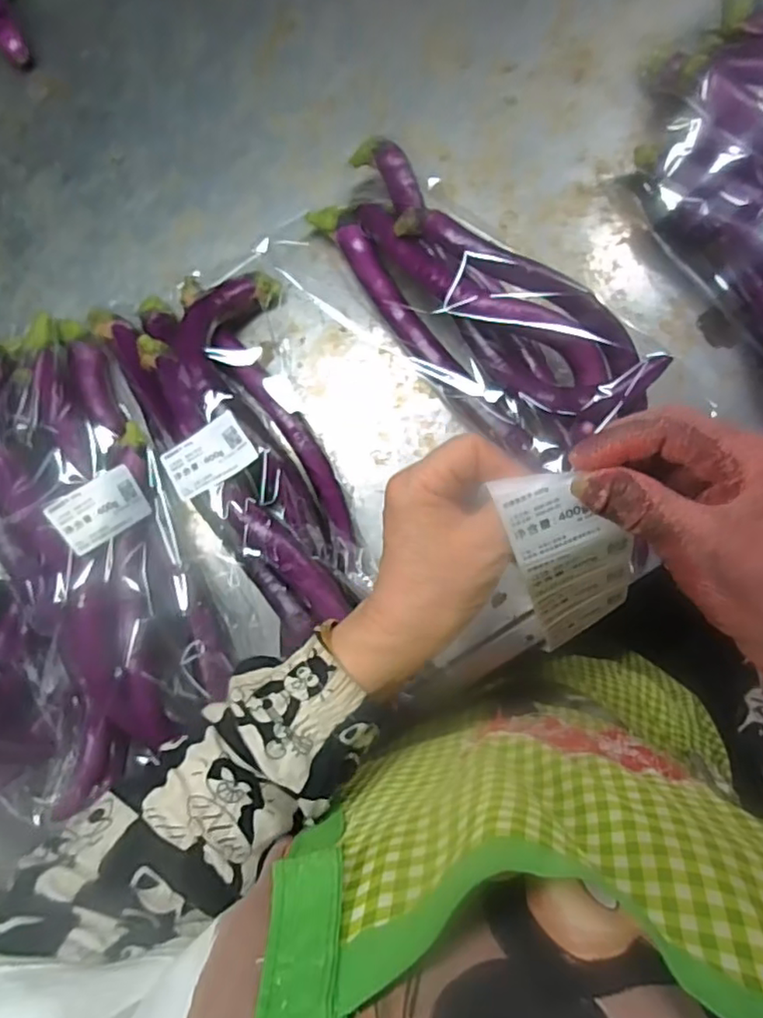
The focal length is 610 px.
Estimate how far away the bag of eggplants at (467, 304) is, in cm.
46.3
